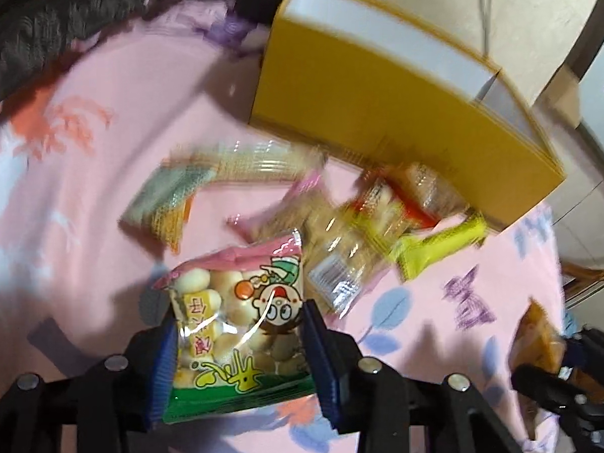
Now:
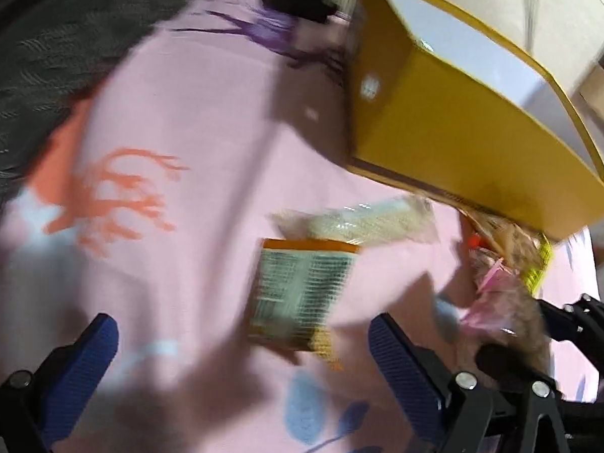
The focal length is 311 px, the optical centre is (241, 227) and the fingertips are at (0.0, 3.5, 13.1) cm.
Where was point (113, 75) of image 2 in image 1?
[87, 55]
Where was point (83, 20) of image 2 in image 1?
[67, 10]
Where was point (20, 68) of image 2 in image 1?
[18, 34]
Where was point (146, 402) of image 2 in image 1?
[32, 251]
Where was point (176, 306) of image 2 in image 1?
[78, 198]
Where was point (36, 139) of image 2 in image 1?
[16, 83]
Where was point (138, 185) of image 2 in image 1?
[78, 120]
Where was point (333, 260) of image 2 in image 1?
[195, 170]
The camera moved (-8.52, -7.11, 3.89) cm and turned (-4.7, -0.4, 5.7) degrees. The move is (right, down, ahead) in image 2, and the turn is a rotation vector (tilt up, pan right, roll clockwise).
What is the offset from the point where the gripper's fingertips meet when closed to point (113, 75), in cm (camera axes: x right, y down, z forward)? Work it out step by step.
Same point in image 1: (87, 55)
Lens distortion: too large to triangulate
Estimated depth ≈ 23.1 cm
Right of the camera ≈ -11.2 cm
Down from the camera ≈ -13.3 cm
From the fingertips = (right, down, depth) - fingertips = (-11.2, -13.3, 23.1) - (0.0, 3.5, 13.1) = (-11.2, -16.8, 10.0) cm
If I closed now, would that point be between the fingertips? no
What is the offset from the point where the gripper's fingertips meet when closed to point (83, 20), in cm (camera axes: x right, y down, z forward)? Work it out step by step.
Same point in image 1: (67, 10)
Lens distortion: too large to triangulate
Estimated depth ≈ 16.3 cm
Right of the camera ≈ -11.3 cm
Down from the camera ≈ -14.8 cm
From the fingertips = (right, down, depth) - fingertips = (-11.3, -14.8, 16.3) - (0.0, 3.5, 13.1) = (-11.3, -18.3, 3.2) cm
If I closed now, would that point be between the fingertips? no
